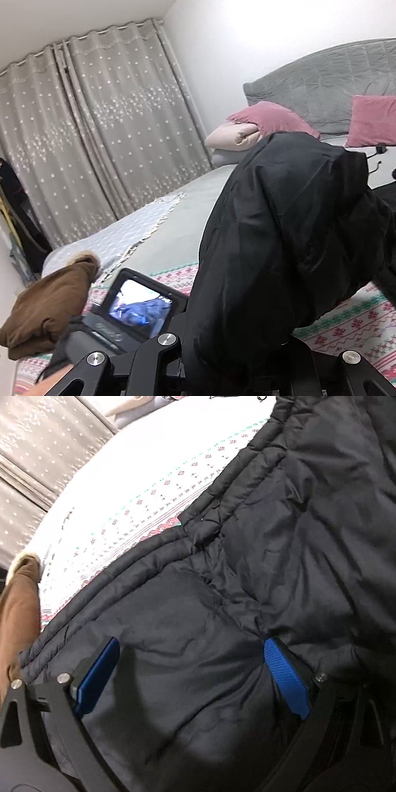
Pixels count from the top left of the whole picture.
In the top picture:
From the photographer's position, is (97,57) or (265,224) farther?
(97,57)

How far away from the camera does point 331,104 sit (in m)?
1.329

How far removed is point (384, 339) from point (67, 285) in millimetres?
688

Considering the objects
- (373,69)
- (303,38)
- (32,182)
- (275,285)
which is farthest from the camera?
(32,182)

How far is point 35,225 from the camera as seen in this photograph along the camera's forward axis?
2198mm

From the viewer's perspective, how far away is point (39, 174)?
2.021 meters

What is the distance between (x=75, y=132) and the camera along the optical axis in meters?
2.199

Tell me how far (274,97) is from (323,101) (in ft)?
1.514

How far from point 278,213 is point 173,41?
10.717 ft

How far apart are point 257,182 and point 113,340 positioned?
0.560 ft

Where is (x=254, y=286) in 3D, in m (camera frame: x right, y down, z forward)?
(0.014, 0.023, 0.057)

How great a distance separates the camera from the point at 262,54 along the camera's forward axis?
5.869ft

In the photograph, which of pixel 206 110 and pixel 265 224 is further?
pixel 206 110

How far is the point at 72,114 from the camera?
2186 mm

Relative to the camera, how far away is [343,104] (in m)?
1.248

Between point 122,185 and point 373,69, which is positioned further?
point 122,185

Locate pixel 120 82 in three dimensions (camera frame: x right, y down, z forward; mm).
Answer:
(-891, -1329, 2342)

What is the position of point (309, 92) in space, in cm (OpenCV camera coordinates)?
(76.6, -78.6, 143.0)

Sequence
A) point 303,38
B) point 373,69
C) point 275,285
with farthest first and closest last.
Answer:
1. point 303,38
2. point 373,69
3. point 275,285

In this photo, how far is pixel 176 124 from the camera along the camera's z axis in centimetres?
269.3

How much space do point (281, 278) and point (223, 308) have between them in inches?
0.71

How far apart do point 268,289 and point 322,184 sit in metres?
0.034

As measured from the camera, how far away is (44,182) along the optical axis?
80.91 inches
